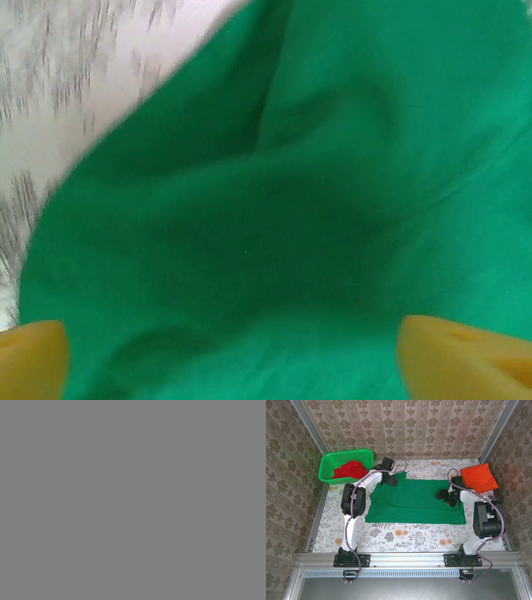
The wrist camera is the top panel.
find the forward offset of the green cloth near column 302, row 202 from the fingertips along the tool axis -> 4.4 cm or so.
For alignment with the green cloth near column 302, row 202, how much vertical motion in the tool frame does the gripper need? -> Approximately 1.3 cm up.
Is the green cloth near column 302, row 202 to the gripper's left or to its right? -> Right, I think.
